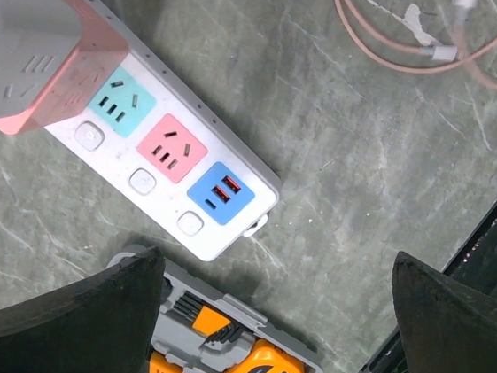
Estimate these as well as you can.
Hey, can you tell me if the socket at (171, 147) is wider than 0.07 m?
no

left or right: which way must the socket shift to be centred horizontally in the frame?
right

i want the white power strip at (194, 178) where the socket at (171, 147) is. how far left/right, up/down and forward/back in camera terms? Measure in metres.
left: 0.013 m, up: 0.019 m, back: 0.008 m

